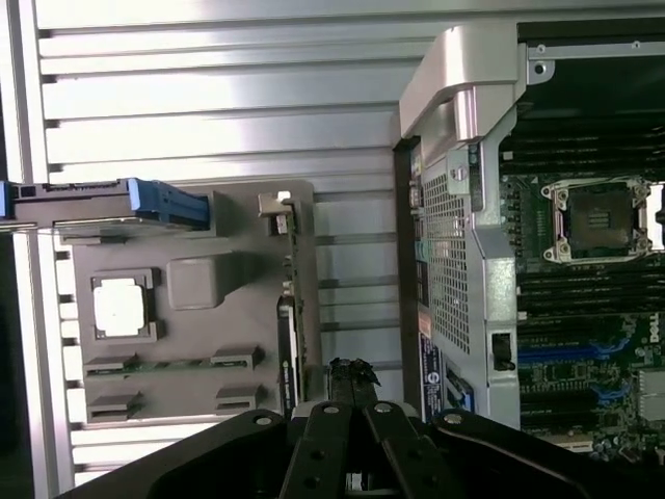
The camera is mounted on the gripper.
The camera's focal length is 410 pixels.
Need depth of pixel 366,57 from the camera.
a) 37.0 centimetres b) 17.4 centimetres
a

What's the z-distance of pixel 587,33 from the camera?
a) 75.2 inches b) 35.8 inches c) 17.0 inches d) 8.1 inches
d

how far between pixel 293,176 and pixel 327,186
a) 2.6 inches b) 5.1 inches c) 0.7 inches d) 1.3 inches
d

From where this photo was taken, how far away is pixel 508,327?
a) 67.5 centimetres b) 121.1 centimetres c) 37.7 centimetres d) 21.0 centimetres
d

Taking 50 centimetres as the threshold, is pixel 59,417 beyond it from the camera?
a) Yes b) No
b

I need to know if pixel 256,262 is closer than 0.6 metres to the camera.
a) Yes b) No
a

